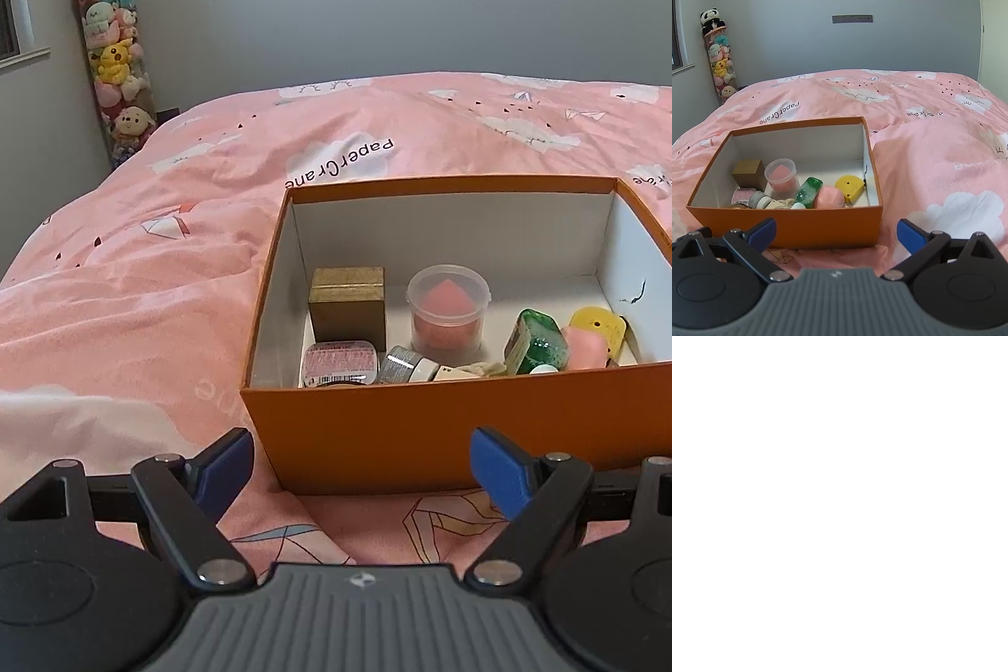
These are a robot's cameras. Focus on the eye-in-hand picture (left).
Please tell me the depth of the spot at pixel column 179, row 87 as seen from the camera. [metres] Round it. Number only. 1.94
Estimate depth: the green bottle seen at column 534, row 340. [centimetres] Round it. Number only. 30
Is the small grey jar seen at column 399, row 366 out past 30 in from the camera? No
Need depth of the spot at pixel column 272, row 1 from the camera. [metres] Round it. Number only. 1.69
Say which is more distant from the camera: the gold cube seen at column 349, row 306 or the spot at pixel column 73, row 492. gold cube seen at column 349, row 306
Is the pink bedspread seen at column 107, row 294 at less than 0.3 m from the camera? No
